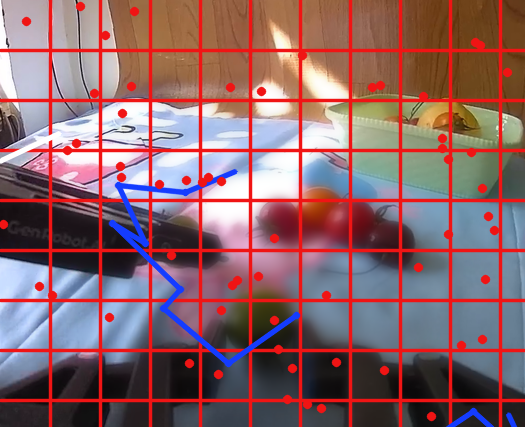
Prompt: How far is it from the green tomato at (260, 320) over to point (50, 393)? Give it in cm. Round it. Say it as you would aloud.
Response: eight centimetres

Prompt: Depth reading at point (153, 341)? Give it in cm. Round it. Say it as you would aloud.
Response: eighteen centimetres

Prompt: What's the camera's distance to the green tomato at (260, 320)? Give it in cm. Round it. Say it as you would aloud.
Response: thirteen centimetres

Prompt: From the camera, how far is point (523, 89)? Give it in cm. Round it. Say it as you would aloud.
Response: thirty-nine centimetres

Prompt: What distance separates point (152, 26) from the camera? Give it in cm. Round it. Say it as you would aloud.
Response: sixty-one centimetres

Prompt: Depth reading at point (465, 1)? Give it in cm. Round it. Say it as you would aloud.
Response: thirty-seven centimetres

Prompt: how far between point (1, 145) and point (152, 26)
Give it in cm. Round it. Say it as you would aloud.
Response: thirty-seven centimetres

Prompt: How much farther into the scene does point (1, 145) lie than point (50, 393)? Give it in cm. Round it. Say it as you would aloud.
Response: fifty-six centimetres

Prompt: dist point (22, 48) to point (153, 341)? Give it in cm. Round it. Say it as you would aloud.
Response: seventy-three centimetres

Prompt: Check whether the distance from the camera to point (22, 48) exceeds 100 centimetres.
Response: no

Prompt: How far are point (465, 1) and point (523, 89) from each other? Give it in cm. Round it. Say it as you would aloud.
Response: thirteen centimetres

